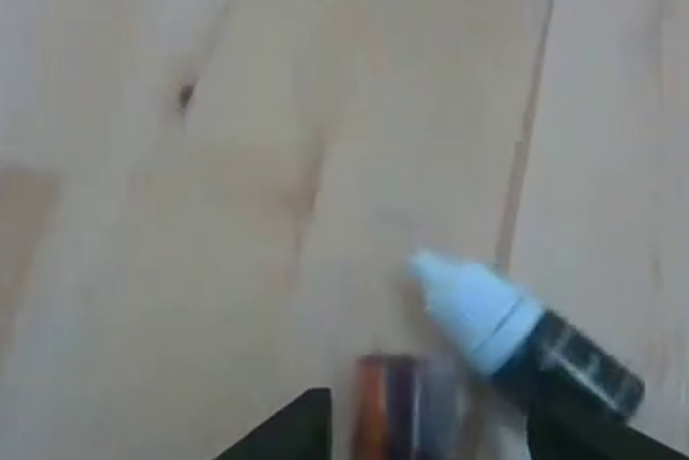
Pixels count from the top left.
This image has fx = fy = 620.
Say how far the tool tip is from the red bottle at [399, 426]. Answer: ~0.8 centimetres
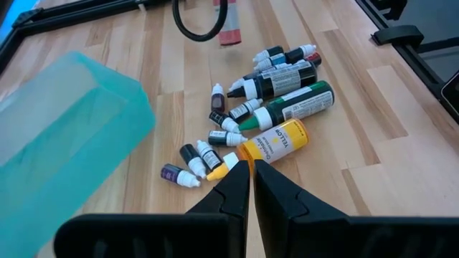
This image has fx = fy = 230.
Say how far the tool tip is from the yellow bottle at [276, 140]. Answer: ~14.7 centimetres
